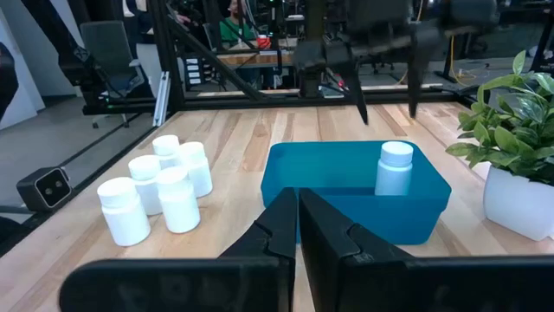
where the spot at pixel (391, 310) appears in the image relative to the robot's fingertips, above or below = below
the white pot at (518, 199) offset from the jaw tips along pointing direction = 15.4 centimetres
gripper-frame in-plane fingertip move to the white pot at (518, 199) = 23.5 centimetres to the right / 8.6 centimetres down
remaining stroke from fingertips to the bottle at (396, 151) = 22.5 centimetres
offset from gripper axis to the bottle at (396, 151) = 13.6 centimetres to the right / 6.0 centimetres down
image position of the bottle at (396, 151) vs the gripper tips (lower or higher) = higher
